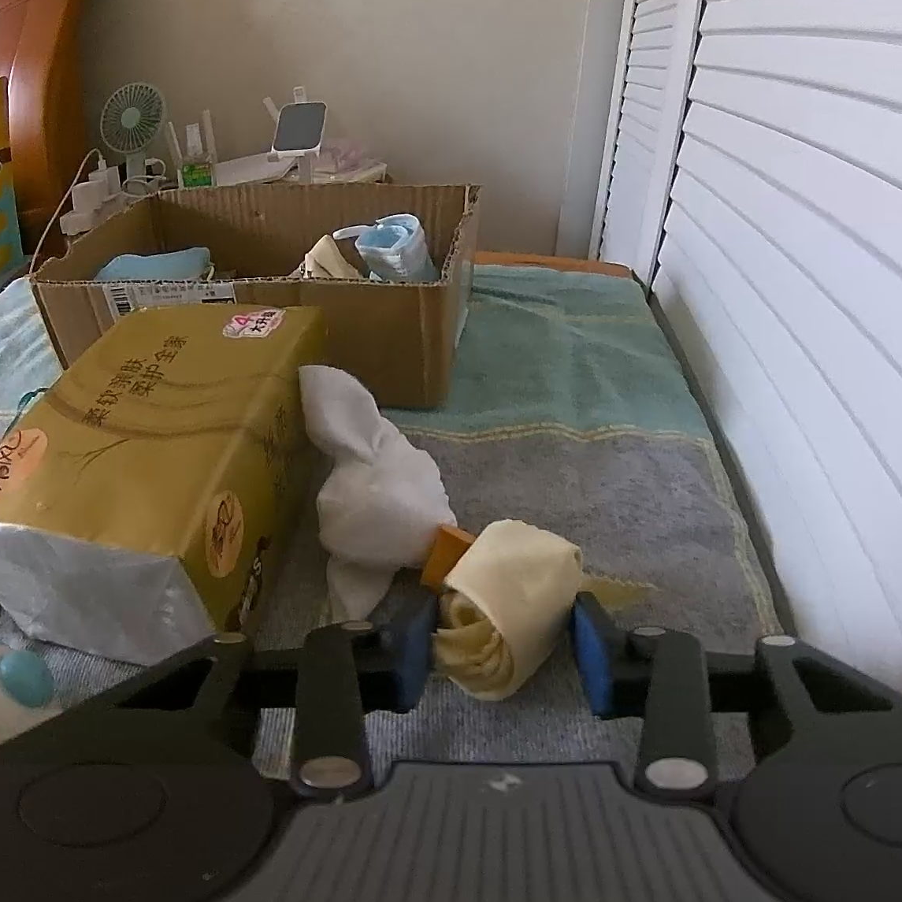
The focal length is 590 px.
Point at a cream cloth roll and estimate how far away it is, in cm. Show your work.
Pixel: (514, 586)
Edge pixels: (460, 684), (544, 531)
Size in pixels = sqrt((544 - 460)^2 + (684 - 531)^2) = 175 px
Physical size: about 4.4 cm
Distance from the camera = focal length * physical size / size in pixels = 590 * 4.4 / 175 = 14.8 cm
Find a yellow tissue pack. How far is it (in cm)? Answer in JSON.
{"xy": [124, 522], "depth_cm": 12.3}
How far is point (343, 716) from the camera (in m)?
0.07
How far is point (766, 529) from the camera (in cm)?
22.6
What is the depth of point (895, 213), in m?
0.14
